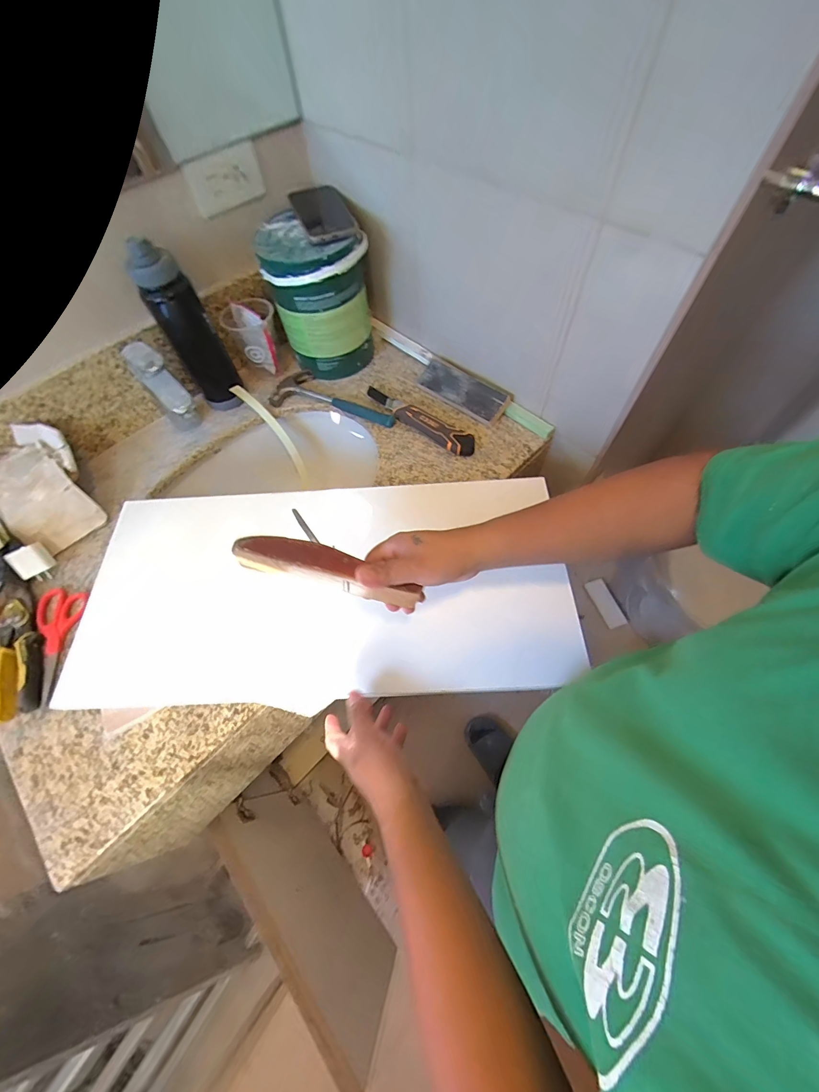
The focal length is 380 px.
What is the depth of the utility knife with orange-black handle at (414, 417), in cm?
69.5
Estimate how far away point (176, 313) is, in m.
0.617
